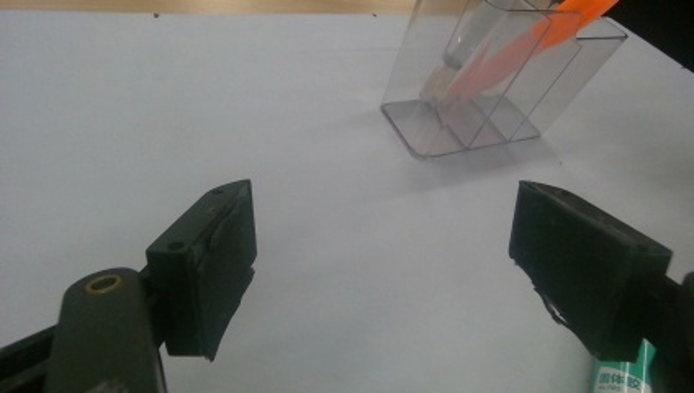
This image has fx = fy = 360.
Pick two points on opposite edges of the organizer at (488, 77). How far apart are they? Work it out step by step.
True size ≈ 13.3 cm
Opposite edges: (390, 78), (588, 78)
Size in the image = 588 - 390 = 198 px
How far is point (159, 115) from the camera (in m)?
0.215
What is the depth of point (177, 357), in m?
0.137
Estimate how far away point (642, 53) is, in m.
0.463
